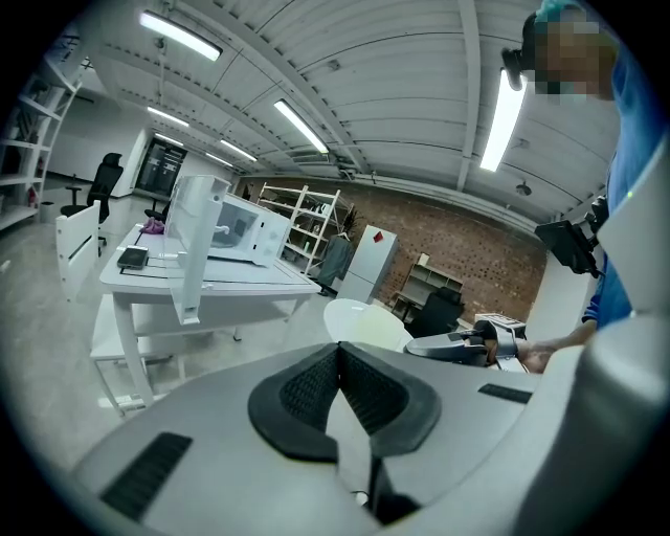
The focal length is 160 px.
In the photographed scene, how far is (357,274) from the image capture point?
266.7cm

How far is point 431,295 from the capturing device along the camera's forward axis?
2055mm

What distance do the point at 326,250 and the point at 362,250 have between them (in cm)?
84.4

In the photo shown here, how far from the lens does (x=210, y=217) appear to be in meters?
0.193

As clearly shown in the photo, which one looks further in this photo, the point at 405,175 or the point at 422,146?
the point at 405,175

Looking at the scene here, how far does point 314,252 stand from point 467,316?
10.288 feet

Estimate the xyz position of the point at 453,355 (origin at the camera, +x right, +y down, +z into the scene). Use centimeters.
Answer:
(15.8, 11.8, 16.5)

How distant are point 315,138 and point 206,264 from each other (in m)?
2.887

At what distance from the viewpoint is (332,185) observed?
4.001m

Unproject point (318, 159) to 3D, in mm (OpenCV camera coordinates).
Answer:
(-407, -2586, 3318)

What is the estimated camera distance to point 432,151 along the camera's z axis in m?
1.832

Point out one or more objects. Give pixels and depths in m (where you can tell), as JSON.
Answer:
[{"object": "dish", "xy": [362, 320]}, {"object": "appliance", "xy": [239, 225], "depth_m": 0.684}]

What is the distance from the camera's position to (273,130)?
291.6 cm

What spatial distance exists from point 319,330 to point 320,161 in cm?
363.8

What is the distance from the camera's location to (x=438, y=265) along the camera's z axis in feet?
8.550

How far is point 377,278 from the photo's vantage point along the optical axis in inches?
99.47

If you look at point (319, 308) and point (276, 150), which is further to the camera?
point (276, 150)
